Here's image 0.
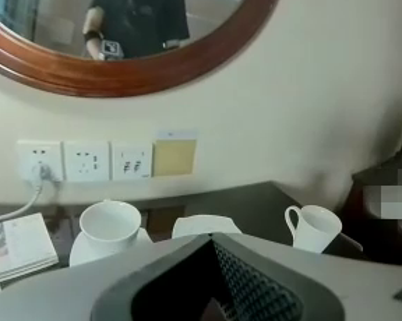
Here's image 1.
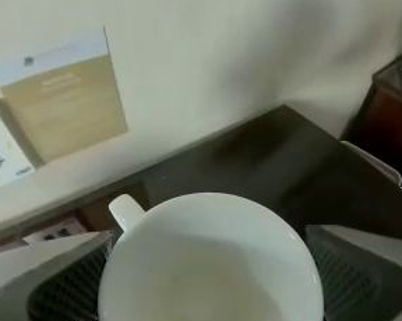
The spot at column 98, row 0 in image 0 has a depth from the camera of 11.3 inches.
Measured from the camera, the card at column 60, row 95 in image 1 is 6.6 inches away.
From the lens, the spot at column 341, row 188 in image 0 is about 40.5 inches away.
